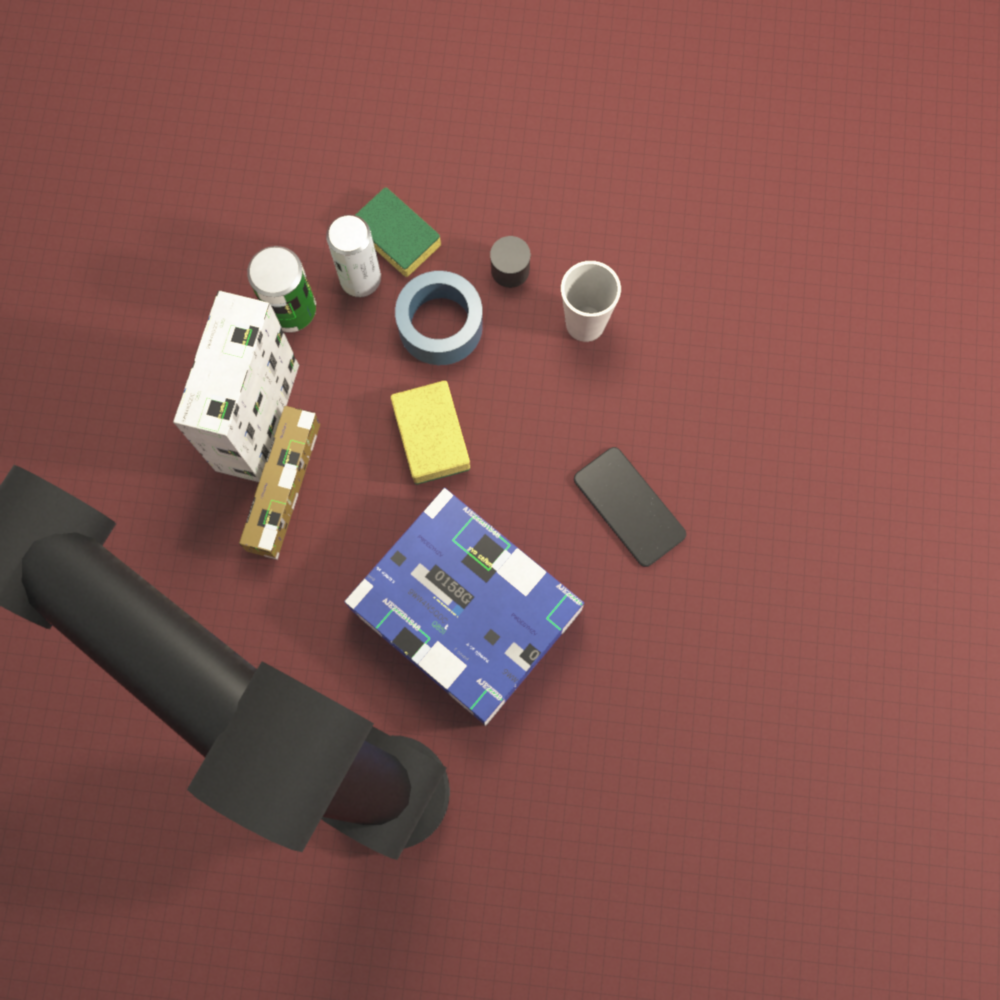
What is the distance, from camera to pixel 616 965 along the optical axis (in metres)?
1.425

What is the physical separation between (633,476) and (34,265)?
0.828m

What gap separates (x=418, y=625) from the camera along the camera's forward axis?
57.33 inches

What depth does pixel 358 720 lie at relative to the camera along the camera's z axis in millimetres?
920

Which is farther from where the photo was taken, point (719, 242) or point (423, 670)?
point (719, 242)

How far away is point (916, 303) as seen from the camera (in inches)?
63.65

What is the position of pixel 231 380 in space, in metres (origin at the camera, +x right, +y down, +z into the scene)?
(-0.297, -0.132, 1.382)

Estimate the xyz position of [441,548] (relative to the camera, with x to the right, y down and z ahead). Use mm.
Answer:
(-69, 57, 1478)

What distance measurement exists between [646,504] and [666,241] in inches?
14.14

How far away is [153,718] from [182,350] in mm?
467

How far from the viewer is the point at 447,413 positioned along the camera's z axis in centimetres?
154.6

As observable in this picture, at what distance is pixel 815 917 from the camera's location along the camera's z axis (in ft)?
4.711

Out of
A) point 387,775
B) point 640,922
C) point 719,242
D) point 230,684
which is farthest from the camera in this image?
point 719,242

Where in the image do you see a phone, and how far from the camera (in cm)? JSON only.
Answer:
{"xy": [630, 506], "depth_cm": 154.6}

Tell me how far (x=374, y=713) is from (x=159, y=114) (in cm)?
85.8

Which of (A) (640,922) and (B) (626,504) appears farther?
(B) (626,504)

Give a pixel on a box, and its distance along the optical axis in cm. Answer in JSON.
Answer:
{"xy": [464, 605], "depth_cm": 146.1}

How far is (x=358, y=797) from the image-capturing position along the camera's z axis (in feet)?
3.490

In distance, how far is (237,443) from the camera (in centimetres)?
141.6
